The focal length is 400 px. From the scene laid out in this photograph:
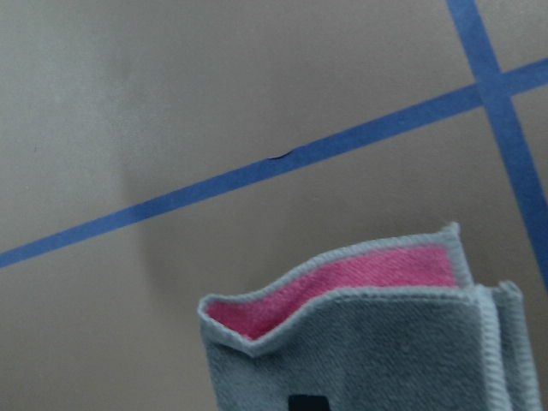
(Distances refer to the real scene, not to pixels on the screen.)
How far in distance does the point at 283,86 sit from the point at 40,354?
0.228 m

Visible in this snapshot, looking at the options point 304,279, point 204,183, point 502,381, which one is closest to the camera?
point 502,381

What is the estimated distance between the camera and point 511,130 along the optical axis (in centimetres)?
15.8

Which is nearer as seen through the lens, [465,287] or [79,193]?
[465,287]

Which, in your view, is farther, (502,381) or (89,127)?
(89,127)

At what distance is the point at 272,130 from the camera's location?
19.8 cm

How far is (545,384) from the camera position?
14.9 cm

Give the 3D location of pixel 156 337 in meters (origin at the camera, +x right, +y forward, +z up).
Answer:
(-0.066, 0.220, -0.075)

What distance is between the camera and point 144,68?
231mm

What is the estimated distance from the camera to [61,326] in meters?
0.249

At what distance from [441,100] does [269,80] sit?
0.082 m

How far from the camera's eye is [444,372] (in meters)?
0.158

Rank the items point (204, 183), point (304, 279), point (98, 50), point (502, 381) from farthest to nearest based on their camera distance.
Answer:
point (98, 50) > point (204, 183) > point (304, 279) > point (502, 381)

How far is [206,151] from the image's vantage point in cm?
21.2

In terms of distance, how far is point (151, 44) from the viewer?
0.751ft

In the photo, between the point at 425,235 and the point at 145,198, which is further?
the point at 145,198

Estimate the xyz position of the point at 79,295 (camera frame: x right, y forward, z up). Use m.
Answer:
(-0.120, 0.244, -0.057)

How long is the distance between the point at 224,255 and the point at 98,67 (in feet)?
0.473

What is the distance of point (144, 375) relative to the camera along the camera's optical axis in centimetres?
22.2

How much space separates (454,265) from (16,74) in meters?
0.300

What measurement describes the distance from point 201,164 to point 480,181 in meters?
0.134

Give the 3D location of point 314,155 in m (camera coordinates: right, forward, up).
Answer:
(0.019, 0.189, 0.023)

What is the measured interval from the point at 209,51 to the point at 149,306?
0.475 ft
